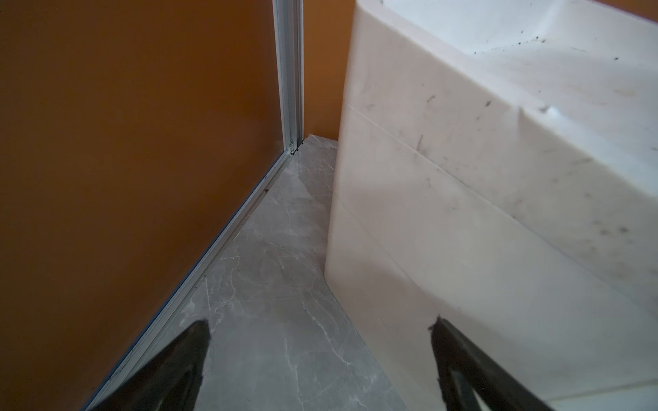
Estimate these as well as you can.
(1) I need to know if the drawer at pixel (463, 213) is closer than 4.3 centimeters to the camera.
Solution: No
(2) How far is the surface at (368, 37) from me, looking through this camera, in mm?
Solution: 120 millimeters
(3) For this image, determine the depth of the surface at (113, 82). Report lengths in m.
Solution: 0.19 meters
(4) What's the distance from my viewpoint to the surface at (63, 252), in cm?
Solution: 19 centimeters
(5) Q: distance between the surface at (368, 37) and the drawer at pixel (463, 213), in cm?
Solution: 10 centimeters
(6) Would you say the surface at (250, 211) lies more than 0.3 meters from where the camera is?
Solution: Yes
